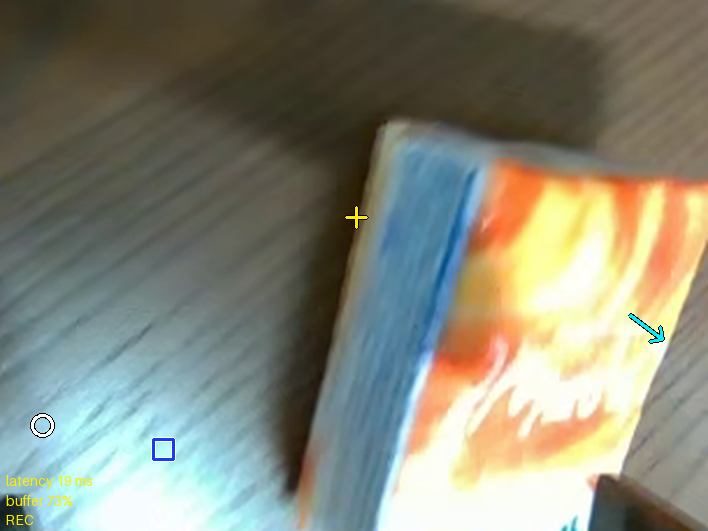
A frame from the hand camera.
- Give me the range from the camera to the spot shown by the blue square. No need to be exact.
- 119 millimetres
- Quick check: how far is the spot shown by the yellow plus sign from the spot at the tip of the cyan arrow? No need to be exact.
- 53 millimetres
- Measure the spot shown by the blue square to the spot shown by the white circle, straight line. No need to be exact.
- 20 millimetres
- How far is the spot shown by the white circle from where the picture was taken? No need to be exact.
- 108 millimetres
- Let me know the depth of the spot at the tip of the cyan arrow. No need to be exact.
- 124 millimetres
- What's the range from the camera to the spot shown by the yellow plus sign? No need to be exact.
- 122 millimetres
